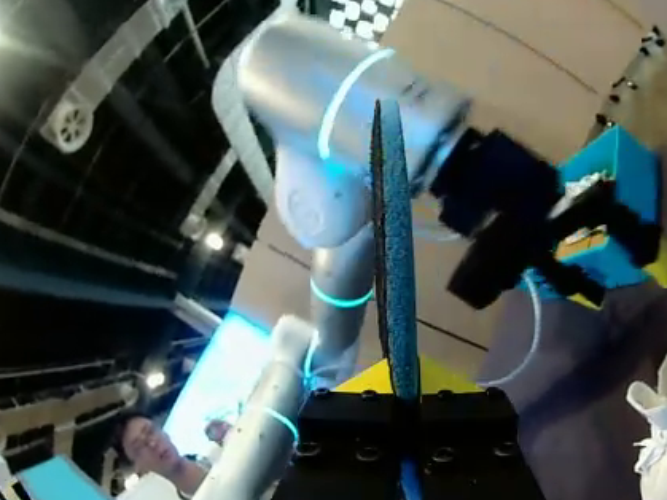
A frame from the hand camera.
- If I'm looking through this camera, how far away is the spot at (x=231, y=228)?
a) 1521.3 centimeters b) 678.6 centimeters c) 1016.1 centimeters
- b) 678.6 centimeters
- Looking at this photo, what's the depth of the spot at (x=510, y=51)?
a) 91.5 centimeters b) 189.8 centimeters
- b) 189.8 centimeters
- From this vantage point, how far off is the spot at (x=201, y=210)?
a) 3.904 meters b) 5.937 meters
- b) 5.937 meters
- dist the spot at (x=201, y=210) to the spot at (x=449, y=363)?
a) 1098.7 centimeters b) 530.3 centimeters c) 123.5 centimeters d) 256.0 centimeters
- b) 530.3 centimeters
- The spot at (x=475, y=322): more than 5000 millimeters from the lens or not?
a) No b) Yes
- a) No
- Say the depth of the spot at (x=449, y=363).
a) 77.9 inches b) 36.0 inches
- a) 77.9 inches
